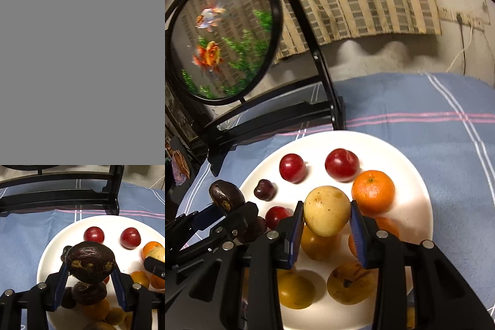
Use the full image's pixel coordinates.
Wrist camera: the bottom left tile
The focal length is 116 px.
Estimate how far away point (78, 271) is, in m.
0.096
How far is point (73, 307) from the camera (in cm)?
13.7
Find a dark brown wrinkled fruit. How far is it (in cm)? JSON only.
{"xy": [92, 263], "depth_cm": 9.4}
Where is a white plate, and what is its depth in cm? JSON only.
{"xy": [55, 243], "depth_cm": 18.9}
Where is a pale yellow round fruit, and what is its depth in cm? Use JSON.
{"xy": [159, 255], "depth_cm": 15.6}
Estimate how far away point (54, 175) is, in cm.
22.0
